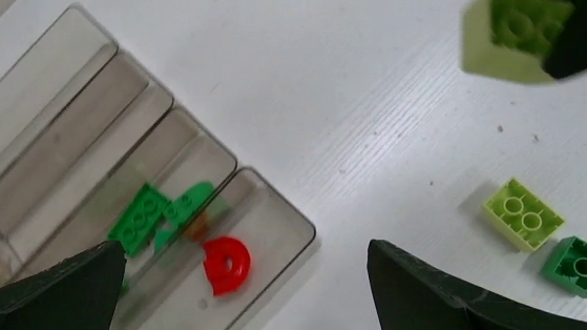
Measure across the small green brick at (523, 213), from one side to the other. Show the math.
True size ≈ 3.5 cm
Edges: (504, 234), (538, 197)
Apparent size = √((538 − 504)² + (234 − 197)²) = 50 px
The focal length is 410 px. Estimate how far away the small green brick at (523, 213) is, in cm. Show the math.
Distance from the camera = focal length × true size ÷ apparent size = 410 × 3.5 ÷ 50 = 28.7 cm
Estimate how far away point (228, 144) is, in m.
0.381
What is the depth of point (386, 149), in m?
0.348
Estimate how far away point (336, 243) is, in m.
0.343
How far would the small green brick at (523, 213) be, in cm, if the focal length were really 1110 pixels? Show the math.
Distance from the camera = focal length × true size ÷ apparent size = 1110 × 3.5 ÷ 50 = 77.7 cm
